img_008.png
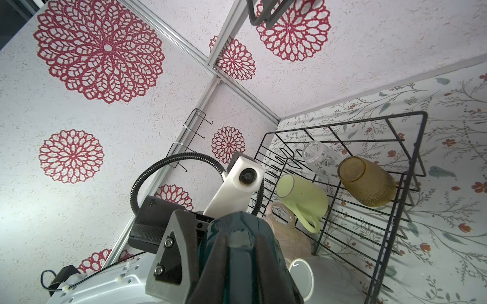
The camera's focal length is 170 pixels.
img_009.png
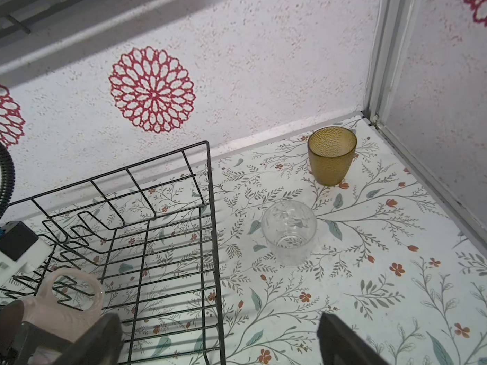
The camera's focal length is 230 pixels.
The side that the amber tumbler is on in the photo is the right.
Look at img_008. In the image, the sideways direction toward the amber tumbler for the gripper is right.
